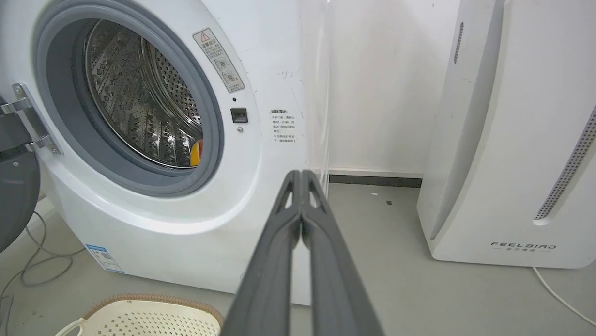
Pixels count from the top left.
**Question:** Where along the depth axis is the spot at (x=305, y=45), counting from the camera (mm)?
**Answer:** Approx. 268 millimetres

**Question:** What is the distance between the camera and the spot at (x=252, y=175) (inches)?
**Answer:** Approx. 15.4 inches

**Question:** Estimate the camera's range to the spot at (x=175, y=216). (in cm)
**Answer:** Approx. 48.9 centimetres

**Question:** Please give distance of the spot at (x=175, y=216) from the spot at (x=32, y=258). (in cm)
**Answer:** Approx. 72.3 centimetres

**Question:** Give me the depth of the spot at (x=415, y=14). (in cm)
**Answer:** Approx. 62.8 centimetres

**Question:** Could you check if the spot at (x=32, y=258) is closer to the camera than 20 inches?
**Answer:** No

